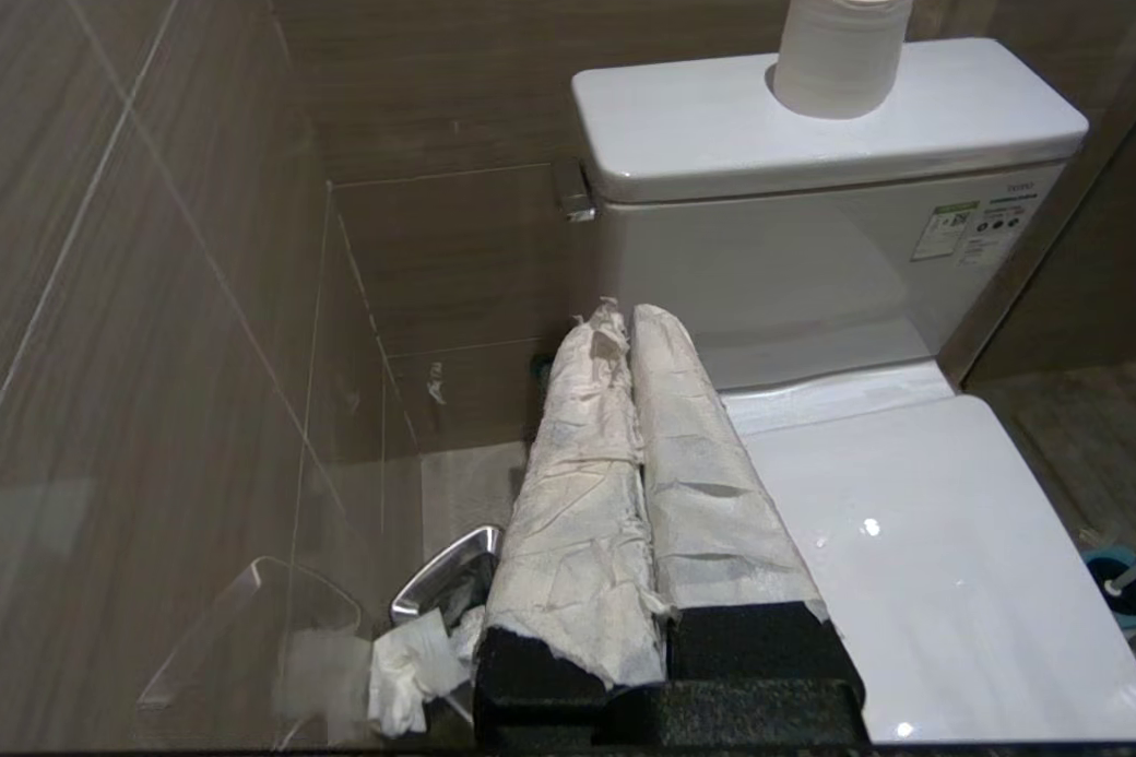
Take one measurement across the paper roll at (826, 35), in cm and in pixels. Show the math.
Real size ≈ 9.2 cm
Opposite edges: (784, 25), (899, 53)
Size in pixels = √((899 − 784)² + (53 − 25)²) = 118 px
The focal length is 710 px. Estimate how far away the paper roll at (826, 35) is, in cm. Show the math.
Depth = focal length × real size ÷ size in pixels = 710 × 9.2 ÷ 118 = 55.4 cm
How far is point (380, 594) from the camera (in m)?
0.824
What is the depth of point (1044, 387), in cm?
127.0
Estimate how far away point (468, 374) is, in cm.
110.5
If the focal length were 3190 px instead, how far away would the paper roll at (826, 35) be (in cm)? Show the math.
Depth = focal length × real size ÷ size in pixels = 3190 × 9.2 ÷ 118 = 248.7 cm
